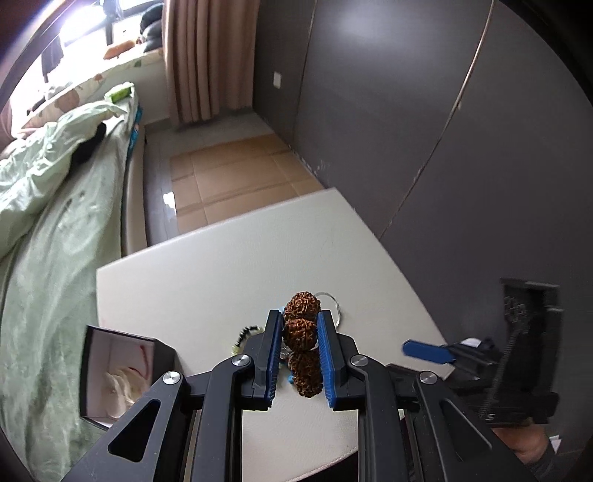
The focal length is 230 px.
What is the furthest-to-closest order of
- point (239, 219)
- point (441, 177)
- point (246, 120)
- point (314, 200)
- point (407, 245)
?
point (246, 120) → point (407, 245) → point (441, 177) → point (314, 200) → point (239, 219)

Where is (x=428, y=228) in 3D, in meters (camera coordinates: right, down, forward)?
(0.396, -0.087, 0.609)

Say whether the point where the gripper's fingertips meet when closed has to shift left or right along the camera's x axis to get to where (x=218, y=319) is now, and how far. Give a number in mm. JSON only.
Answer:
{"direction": "left", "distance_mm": 95}

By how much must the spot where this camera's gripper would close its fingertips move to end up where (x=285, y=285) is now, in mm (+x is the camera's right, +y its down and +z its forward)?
(-15, 1, 161)

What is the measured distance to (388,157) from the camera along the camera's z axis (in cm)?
64.5

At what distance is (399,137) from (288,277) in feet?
1.876

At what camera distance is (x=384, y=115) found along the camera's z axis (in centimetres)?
57.9

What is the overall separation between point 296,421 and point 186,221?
0.874 m

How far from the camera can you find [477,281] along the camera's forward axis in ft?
1.608

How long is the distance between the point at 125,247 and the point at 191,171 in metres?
0.716

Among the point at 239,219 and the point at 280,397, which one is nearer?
the point at 280,397

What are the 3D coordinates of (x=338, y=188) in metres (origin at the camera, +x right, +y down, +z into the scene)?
(0.177, -0.303, 0.955)

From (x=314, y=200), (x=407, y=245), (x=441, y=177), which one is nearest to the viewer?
(x=314, y=200)

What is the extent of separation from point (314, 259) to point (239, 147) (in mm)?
1130

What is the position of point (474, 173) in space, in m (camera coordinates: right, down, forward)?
(0.430, -0.206, 0.406)

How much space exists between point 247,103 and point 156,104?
66.2 cm

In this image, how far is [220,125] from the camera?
51.56 inches

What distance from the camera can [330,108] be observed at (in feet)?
2.545

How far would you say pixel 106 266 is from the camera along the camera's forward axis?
0.262 metres

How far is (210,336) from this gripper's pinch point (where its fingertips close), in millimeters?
164

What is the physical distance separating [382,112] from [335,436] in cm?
79.2

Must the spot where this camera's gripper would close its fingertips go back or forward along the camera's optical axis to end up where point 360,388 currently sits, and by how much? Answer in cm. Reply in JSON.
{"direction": "back", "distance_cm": 6.5}

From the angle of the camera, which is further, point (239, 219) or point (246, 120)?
point (246, 120)

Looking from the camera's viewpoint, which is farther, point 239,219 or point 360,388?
point 239,219

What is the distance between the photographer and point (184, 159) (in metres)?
1.085

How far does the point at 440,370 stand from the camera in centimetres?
23.8

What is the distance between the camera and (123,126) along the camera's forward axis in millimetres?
570
